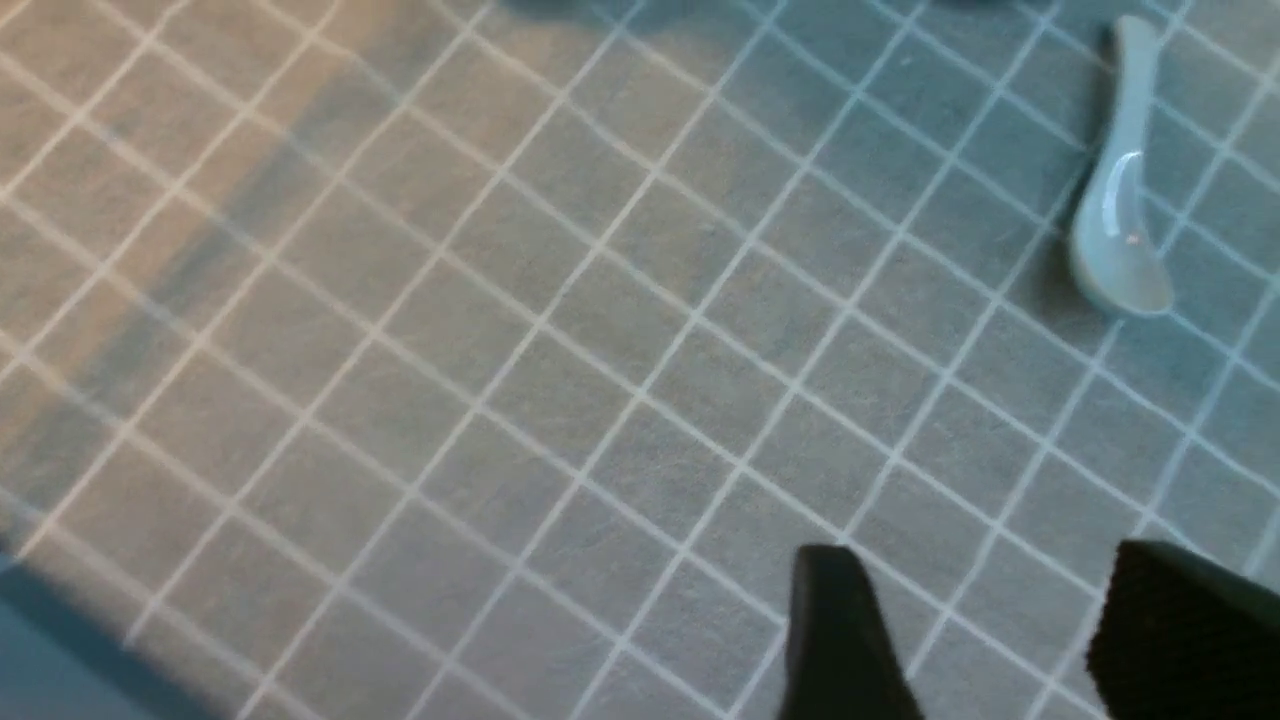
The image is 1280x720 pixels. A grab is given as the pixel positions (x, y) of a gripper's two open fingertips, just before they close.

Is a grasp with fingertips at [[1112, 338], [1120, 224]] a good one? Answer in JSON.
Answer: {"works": false, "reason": "slips"}

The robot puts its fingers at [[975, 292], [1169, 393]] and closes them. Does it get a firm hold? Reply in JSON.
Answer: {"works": false, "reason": "slips"}

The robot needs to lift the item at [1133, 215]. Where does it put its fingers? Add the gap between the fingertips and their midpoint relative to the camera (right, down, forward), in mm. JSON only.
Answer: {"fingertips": [[1048, 178], [1157, 201]], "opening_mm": 48, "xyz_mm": [185, -78, 379]}

